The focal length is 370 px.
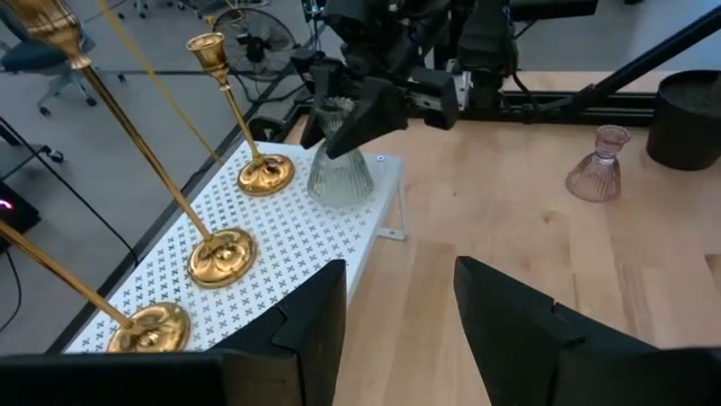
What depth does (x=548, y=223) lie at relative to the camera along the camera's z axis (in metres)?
0.49

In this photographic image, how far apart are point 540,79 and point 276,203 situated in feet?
1.97

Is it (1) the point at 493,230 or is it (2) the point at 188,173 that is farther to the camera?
(2) the point at 188,173

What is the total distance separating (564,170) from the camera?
550 mm

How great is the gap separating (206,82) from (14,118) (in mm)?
1651

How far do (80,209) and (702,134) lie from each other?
8.502ft

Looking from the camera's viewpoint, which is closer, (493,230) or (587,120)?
(493,230)

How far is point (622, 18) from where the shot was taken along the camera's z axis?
277.4cm

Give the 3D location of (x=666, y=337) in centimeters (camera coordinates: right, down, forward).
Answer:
(31.1, 13.4, 37.0)

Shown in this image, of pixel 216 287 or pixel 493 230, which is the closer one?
pixel 216 287

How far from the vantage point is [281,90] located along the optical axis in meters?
2.63

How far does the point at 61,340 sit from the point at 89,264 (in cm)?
39.0

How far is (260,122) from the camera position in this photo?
2.343 feet

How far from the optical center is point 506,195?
534 millimetres

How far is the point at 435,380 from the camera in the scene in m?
0.38

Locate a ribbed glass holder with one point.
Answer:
(337, 170)

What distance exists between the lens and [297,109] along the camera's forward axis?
75.2 centimetres

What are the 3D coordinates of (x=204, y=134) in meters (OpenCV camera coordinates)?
(-1.049, -0.474, 2.397)
